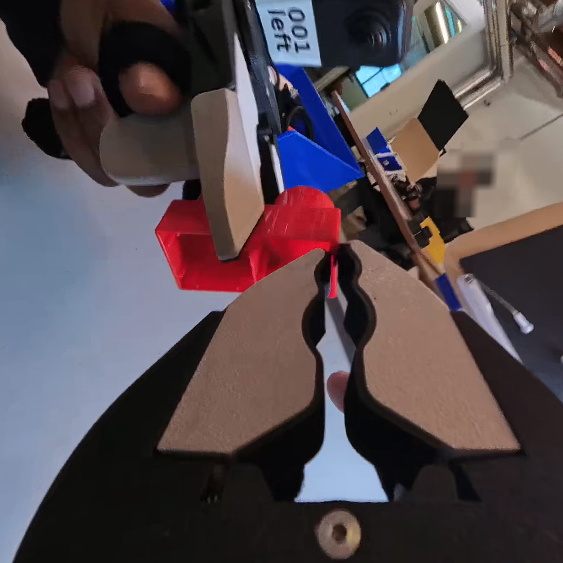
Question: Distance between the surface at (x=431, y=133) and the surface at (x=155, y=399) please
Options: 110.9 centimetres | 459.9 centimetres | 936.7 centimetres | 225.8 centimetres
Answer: 225.8 centimetres

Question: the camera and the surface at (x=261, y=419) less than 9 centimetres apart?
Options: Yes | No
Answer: Yes

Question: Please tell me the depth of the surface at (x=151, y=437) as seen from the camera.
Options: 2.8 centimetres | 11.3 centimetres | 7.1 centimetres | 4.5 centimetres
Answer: 7.1 centimetres

